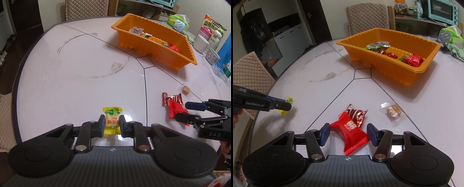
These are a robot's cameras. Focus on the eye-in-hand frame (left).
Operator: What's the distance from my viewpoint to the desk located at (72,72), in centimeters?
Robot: 24
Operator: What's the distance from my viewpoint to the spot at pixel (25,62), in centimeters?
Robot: 25
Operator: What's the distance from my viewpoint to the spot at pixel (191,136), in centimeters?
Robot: 19
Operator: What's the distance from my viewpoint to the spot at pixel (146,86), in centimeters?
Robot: 25
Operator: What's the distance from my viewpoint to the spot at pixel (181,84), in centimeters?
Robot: 27
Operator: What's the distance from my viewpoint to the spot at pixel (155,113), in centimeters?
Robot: 21
